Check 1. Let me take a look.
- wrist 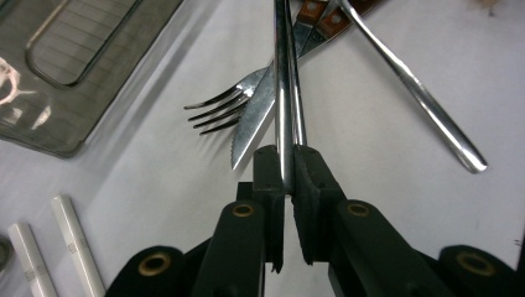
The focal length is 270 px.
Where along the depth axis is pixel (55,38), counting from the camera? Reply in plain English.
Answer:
The depth at pixel (55,38) is 11.9 cm.
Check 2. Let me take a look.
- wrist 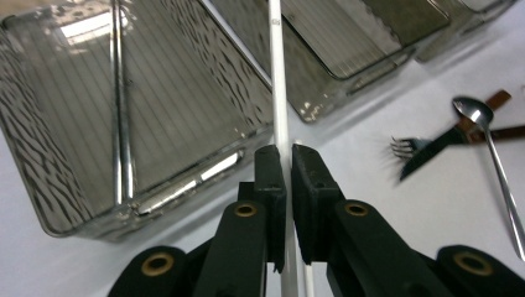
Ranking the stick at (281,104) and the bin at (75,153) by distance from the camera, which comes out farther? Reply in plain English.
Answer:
In this photo, of the stick at (281,104) and the bin at (75,153), the more distant one is the bin.
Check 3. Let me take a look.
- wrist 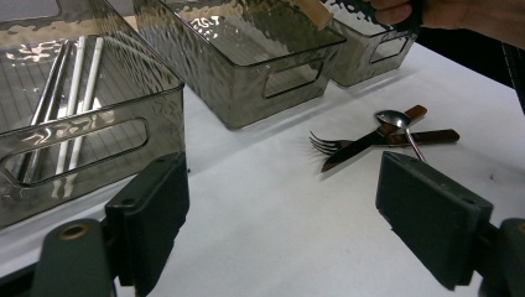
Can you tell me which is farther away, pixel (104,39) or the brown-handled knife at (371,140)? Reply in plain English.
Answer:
When pixel (104,39) and the brown-handled knife at (371,140) are compared by camera distance, the farther is pixel (104,39).
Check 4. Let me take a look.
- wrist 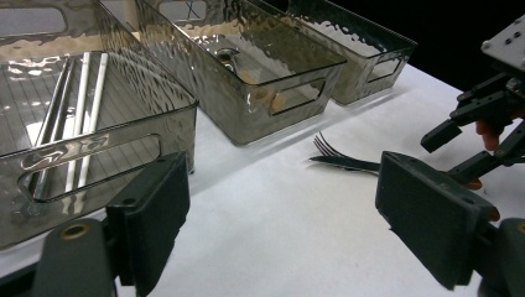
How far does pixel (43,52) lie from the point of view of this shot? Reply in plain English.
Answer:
In this image, the depth of pixel (43,52) is roughly 33.6 cm.
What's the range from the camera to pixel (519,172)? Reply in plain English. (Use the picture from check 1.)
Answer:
The depth at pixel (519,172) is 15.1 cm.
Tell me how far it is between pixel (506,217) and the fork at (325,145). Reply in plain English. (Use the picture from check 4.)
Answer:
As the crow flies, pixel (506,217) to the fork at (325,145) is 20.6 cm.
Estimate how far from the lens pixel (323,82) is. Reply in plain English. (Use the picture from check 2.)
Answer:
In camera coordinates, pixel (323,82) has a depth of 21.5 cm.
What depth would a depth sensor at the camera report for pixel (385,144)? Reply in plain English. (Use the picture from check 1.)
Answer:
Pixel (385,144) has a depth from the camera of 15.8 cm.
